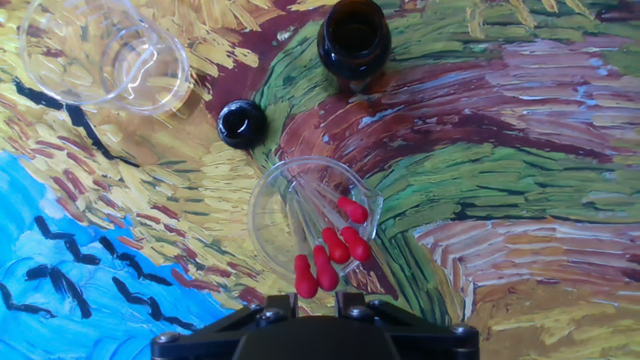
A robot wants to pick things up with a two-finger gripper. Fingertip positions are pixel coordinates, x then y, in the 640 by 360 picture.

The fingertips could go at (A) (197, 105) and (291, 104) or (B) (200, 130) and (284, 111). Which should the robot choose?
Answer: B

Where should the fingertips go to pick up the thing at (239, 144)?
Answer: [[196, 123], [289, 129]]

